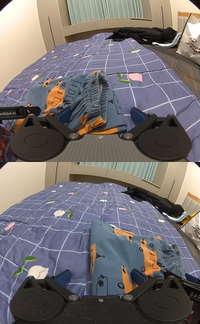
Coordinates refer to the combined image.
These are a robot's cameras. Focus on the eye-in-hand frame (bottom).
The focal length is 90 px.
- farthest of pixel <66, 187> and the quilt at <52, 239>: Pixel <66, 187>.
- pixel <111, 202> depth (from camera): 450 mm.
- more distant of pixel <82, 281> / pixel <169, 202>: Pixel <169, 202>.
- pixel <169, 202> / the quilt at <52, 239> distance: 1148 mm.
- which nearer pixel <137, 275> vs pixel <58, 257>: Pixel <137, 275>.
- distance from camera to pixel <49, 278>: 83 mm.
